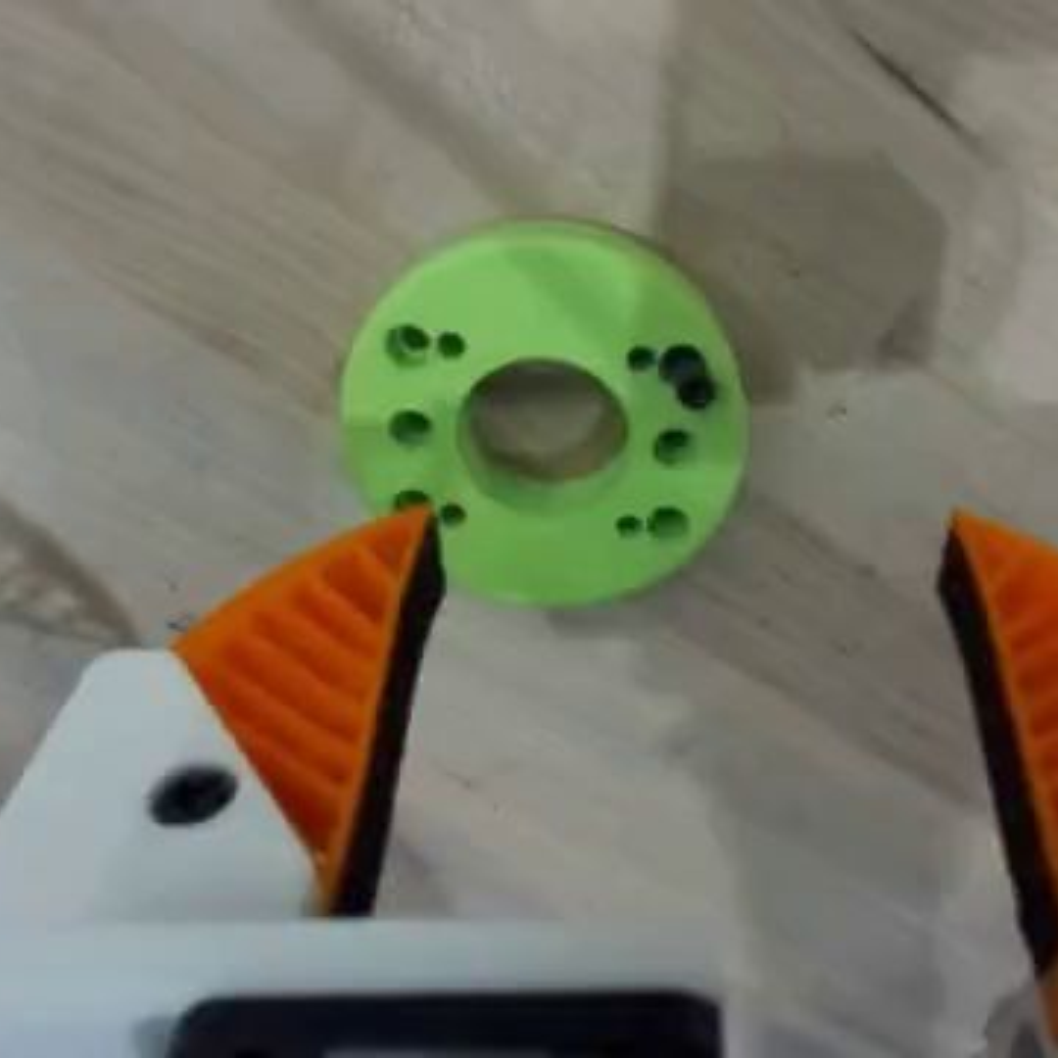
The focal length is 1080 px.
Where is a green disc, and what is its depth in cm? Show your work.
Position in the image: (551, 295)
Opposite edges: (408, 273), (689, 553)
Apparent size = √((689 − 408)² + (553 − 273)²) = 397 px
Real size ≈ 8.7 cm
Depth = focal length × real size ÷ apparent size = 1080 × 8.7 ÷ 397 = 23.7 cm
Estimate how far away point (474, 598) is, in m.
0.276
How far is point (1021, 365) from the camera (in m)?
0.249
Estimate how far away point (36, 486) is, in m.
0.260
